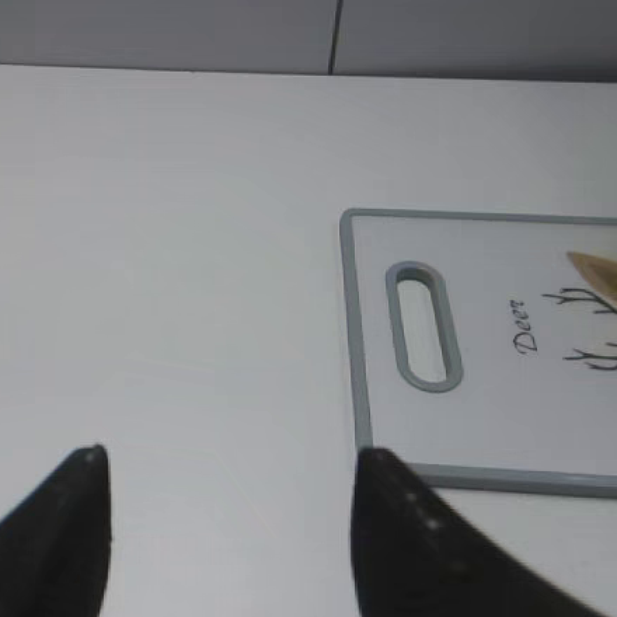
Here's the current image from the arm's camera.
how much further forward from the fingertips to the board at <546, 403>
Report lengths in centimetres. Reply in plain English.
The fingertips would draw even with the board at <546, 403> after a forward move of 26.6 cm.
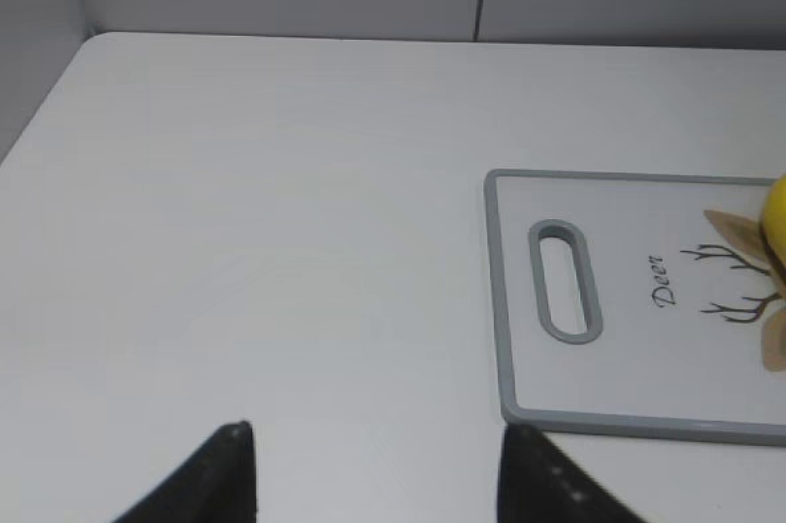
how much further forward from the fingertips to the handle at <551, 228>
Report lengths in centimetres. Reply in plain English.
The fingertips would draw even with the handle at <551, 228> after a forward move of 36.2 cm.
